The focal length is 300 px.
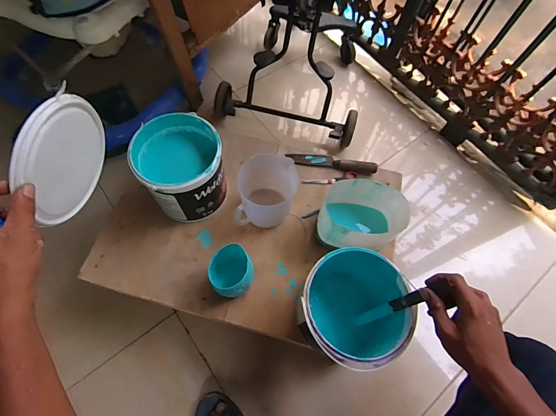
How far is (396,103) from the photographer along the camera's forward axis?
1.326 metres

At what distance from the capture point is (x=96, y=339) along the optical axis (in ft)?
2.504

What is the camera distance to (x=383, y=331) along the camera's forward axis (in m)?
0.582

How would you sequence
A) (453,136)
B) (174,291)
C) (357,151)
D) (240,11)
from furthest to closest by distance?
(357,151), (453,136), (240,11), (174,291)

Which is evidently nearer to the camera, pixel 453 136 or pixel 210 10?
pixel 210 10

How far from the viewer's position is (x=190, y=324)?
0.816m

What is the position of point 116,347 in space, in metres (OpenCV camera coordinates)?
(-0.423, 0.365, 0.786)

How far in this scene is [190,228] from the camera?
723 millimetres

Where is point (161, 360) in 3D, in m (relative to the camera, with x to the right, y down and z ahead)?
(-0.303, 0.395, 0.777)

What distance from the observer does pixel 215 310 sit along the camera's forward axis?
64.2cm

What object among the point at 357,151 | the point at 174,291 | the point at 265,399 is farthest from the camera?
the point at 357,151

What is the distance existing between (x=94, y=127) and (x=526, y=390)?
681 mm

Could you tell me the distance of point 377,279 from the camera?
578 millimetres

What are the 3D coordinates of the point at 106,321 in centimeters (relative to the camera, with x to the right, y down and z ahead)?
(-44.9, 29.9, 78.6)

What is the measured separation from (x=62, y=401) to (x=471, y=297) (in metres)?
0.505

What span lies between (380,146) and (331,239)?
3.258 feet

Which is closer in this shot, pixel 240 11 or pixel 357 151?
pixel 240 11

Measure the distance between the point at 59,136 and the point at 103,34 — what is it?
0.574 m

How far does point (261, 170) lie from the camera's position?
70.1 centimetres

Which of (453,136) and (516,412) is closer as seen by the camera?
(516,412)

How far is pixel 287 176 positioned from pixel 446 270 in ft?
2.044

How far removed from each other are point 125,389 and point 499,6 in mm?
2460

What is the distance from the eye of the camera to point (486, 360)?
37.8cm
